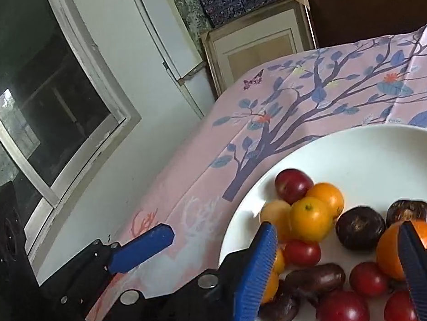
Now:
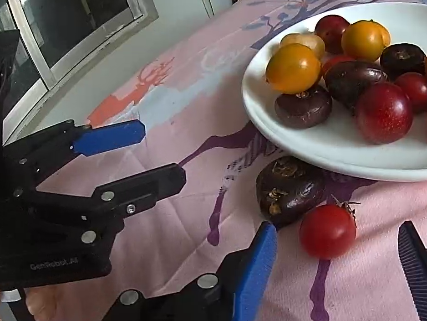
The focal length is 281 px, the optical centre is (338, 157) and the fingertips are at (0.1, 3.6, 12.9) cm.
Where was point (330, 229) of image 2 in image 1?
out of view
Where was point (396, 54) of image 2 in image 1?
[350, 226]
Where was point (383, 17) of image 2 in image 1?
[339, 154]
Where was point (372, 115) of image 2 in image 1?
out of view
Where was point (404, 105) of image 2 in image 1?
[358, 310]
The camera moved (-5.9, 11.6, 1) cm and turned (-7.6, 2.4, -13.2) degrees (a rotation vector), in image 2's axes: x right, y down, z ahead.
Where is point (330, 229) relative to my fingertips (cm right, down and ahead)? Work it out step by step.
Same point in image 1: out of view, so can't triangulate
Depth ≈ 13.9 cm
Right of the camera = (x − centre x) × depth ÷ focal length = (330 − 338) × 13.9 ÷ 281 = -0.4 cm
Down from the camera = (y − centre y) × depth ÷ focal length = (229 − 157) × 13.9 ÷ 281 = 3.6 cm
Offset = (right, down, depth) − fingertips = (-0.4, 3.6, 13.9) − (0.1, 3.6, 12.9) = (-0.5, 0.0, 1.0) cm
Is that point where the fingertips would close? maybe
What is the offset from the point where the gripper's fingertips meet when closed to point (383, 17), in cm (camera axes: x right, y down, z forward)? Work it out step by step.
Same point in image 1: (339, 154)
Lens distortion: too large to triangulate
Depth ≈ 29.8 cm
Right of the camera ≈ 5.2 cm
Down from the camera ≈ -16.3 cm
Offset = (right, down, depth) − fingertips = (5.2, -16.3, 29.8) − (0.1, 3.6, 12.9) = (5.1, -19.9, 16.9) cm
Is that point where the fingertips would close? no
